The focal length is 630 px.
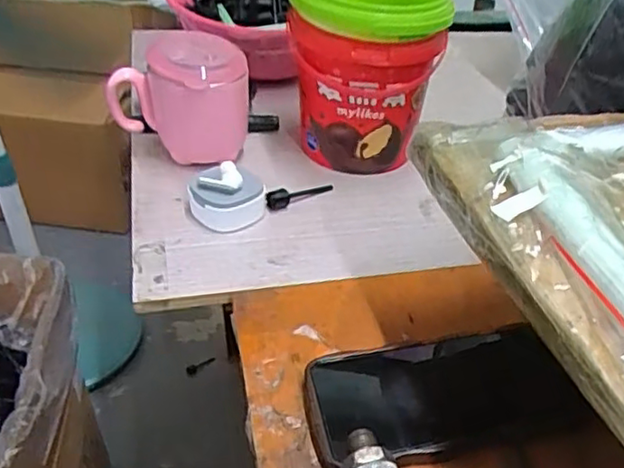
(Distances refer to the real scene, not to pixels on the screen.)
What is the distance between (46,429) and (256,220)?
34.4 cm

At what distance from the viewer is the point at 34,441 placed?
2.162 ft

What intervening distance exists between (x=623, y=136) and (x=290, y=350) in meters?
0.237

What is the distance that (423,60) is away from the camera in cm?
50.8

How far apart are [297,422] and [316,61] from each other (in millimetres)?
295

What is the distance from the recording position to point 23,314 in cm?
87.7

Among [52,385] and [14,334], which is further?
[14,334]

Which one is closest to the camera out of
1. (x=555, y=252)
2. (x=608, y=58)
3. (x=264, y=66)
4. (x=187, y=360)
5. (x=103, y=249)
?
(x=555, y=252)

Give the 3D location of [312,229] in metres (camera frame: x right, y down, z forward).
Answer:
(0.002, -0.004, 0.509)

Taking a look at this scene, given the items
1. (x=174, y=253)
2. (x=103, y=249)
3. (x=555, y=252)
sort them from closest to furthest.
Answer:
1. (x=555, y=252)
2. (x=174, y=253)
3. (x=103, y=249)

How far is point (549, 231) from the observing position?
273mm

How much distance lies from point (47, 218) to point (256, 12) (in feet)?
3.572

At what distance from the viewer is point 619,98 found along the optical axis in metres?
0.426

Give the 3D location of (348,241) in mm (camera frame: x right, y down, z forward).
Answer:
(30, 6, 497)

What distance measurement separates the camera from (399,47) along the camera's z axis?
1.614 ft

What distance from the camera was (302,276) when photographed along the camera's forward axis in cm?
46.5

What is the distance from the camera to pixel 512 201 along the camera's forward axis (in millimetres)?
294

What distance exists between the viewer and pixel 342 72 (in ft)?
1.664

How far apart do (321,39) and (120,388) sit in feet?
3.153

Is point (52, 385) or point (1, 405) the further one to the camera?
point (1, 405)

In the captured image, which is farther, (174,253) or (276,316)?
(174,253)

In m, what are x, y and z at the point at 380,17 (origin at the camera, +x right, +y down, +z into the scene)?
(0.053, -0.161, 0.476)

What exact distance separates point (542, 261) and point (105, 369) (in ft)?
3.791
